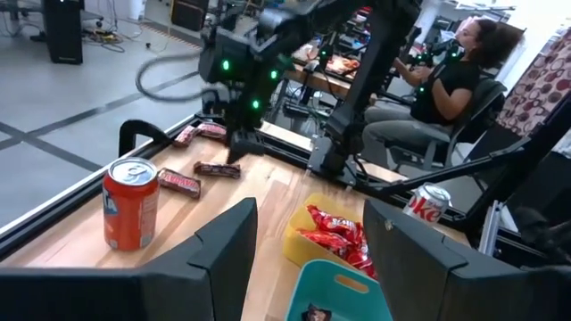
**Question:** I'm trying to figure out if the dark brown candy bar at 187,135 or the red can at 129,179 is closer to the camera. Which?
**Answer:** red can

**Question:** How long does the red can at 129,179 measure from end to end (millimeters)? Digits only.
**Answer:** 128

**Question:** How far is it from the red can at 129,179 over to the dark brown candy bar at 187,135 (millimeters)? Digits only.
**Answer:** 328

